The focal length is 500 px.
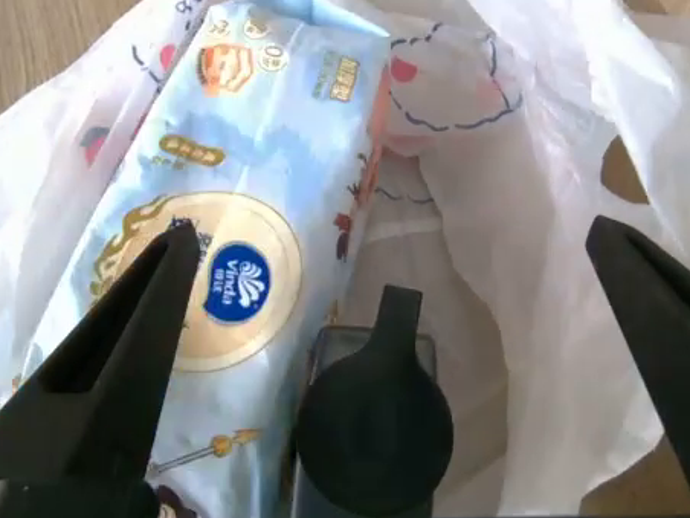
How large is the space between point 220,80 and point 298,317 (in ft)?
0.30

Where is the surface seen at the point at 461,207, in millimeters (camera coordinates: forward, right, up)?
(258, 61, 27)

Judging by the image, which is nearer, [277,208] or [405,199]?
[277,208]

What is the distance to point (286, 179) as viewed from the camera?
0.16 meters

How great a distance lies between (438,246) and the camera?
256 mm

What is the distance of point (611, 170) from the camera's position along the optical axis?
28.9 cm

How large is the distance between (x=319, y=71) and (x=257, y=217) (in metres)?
0.06

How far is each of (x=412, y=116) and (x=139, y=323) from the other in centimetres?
20.6

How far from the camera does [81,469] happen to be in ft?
0.22

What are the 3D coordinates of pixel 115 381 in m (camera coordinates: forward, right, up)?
(0.076, -0.035, -0.019)

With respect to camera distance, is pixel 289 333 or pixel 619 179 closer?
pixel 289 333

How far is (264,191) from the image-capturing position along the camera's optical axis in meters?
0.16

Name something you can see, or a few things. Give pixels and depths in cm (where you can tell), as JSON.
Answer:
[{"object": "bag", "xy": [599, 112]}, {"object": "pack", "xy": [232, 249], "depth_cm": 15.3}, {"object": "black cap", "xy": [377, 424]}]

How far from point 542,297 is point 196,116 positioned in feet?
0.54

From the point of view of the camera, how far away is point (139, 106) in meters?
0.21

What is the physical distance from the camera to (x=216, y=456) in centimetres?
12.8

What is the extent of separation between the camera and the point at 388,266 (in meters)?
0.25

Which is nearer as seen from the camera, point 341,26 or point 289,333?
point 289,333
